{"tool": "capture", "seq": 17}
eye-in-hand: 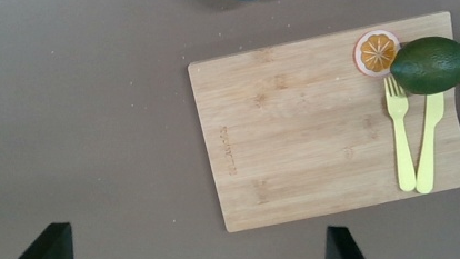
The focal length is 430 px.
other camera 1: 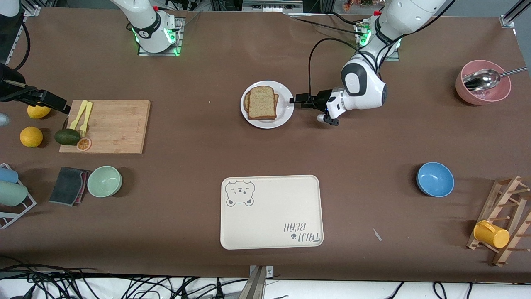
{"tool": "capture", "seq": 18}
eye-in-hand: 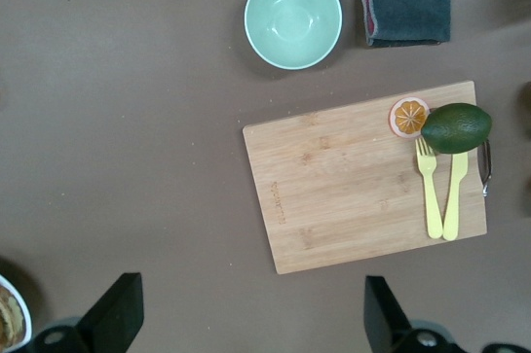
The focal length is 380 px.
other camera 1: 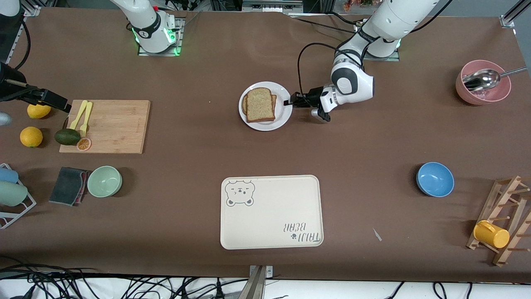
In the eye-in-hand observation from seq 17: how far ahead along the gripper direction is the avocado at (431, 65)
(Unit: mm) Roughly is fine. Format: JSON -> {"value_mm": 318}
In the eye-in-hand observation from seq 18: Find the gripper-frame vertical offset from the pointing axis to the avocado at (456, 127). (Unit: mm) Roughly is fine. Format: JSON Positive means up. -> {"up_mm": 48}
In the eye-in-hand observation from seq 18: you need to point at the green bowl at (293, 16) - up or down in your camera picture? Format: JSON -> {"value": "up"}
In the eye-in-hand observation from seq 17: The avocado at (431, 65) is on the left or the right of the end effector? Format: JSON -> {"value": "right"}
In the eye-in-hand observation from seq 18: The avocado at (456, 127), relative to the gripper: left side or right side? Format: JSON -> {"value": "right"}
